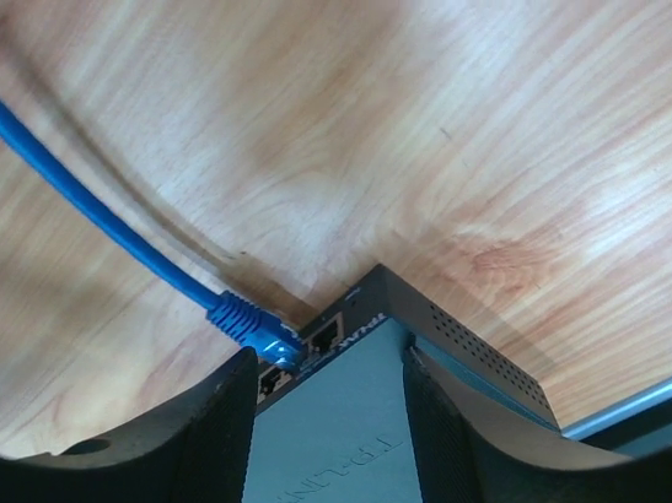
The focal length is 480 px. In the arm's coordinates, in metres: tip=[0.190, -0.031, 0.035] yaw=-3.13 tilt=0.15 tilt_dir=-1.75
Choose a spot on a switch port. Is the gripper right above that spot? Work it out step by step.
Switch port: at (324, 329)
Where the gripper would land: (330, 352)
Gap right in the picture: about -0.002 m
Gap up in the picture: about -0.002 m
Picture right, in the arm's axes = (cos(yaw), sin(yaw)) = (cos(-3.13), sin(-3.13)) = (-1.000, -0.012)
Picture up, in the arm's axes = (-sin(yaw), cos(yaw)) = (0.012, -1.000)
Move = gap right * picture right + gap up * picture up = -0.002 * (-1.000, -0.012) + (-0.002) * (0.012, -1.000) = (0.002, 0.002) m
New position = tip + move = (0.190, -0.031) + (0.002, 0.002) = (0.192, -0.029) m
Length of the move = sqrt(0.002^2 + 0.002^2) = 0.003 m
Lined up (within 0.02 m)? 0.003 < 0.02, so yes
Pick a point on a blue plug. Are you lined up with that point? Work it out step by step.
Blue plug: at (253, 329)
Where the gripper would land: (330, 352)
Gap right in the picture: about -0.024 m
Gap up in the picture: about 0.005 m
Picture right, in the arm's axes = (cos(yaw), sin(yaw)) = (cos(-3.13), sin(-3.13)) = (-1.000, -0.012)
Picture up, in the arm's axes = (-sin(yaw), cos(yaw)) = (0.012, -1.000)
Move = gap right * picture right + gap up * picture up = -0.024 * (-1.000, -0.012) + 0.005 * (0.012, -1.000) = (0.024, -0.005) m
New position = tip + move = (0.190, -0.031) + (0.024, -0.005) = (0.214, -0.036) m
Length of the move = sqrt(0.024^2 + (-0.005)^2) = 0.025 m
Lined up (within 0.02 m)? 0.025 >= 0.02, so no
